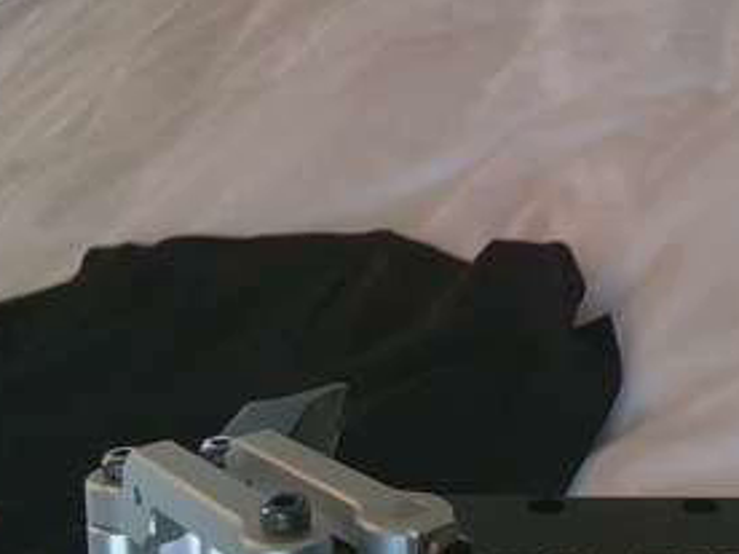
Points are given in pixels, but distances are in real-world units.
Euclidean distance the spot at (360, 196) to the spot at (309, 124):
119 mm
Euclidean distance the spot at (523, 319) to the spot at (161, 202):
332 mm
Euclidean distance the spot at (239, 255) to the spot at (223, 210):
69 mm
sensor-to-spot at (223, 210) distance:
646 mm
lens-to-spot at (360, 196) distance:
606 mm
